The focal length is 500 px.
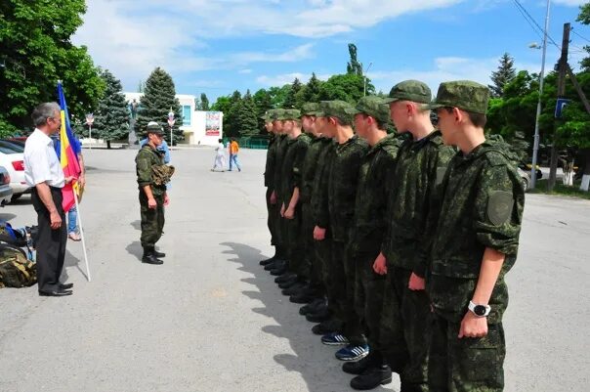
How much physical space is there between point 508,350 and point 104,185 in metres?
16.5

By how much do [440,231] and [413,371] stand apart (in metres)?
1.07

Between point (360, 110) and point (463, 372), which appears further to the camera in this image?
point (360, 110)

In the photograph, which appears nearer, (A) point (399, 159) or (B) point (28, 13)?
(A) point (399, 159)

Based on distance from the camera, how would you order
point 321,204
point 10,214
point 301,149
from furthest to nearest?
point 10,214
point 301,149
point 321,204

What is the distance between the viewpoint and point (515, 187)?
8.07ft

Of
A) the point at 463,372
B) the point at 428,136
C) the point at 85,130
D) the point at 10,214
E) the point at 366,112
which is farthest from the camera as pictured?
the point at 85,130

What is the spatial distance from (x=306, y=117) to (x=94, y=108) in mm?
21952

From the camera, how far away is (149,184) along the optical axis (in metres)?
7.34

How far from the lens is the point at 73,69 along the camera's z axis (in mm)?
23469

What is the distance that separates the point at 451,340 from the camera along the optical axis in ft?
8.64

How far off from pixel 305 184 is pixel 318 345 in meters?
1.82

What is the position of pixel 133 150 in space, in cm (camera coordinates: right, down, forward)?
(-1752, -498, 5469)

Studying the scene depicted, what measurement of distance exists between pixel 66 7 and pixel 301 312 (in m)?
22.6

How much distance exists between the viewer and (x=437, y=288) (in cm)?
269

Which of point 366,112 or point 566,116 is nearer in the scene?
point 366,112

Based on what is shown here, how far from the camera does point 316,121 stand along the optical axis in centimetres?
554

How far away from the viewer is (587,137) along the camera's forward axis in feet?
66.4

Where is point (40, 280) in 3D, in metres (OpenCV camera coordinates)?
(-2.93, 0.97, 5.82)

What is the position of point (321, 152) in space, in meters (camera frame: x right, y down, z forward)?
(0.28, -0.46, 5.27)

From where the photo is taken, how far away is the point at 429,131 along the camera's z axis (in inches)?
133

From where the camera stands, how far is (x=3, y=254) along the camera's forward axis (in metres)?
6.11

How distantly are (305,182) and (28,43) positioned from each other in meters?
18.9
